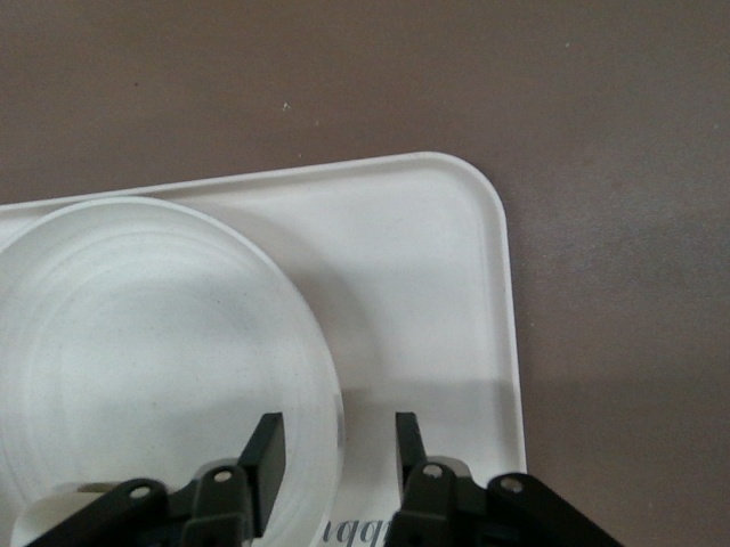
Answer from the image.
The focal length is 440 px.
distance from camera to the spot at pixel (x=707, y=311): 7 in
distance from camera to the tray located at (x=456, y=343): 8 in
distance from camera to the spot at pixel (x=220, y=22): 9 in
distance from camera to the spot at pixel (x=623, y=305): 8 in
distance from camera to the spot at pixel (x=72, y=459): 9 in
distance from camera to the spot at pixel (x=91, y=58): 9 in
